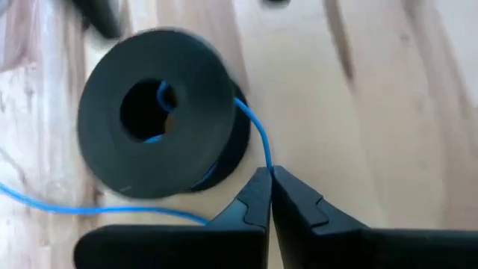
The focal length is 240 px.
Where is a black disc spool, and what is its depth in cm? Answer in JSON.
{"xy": [154, 170], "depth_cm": 9.1}
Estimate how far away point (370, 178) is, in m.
0.098
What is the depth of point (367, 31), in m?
0.105
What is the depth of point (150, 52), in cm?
9.9
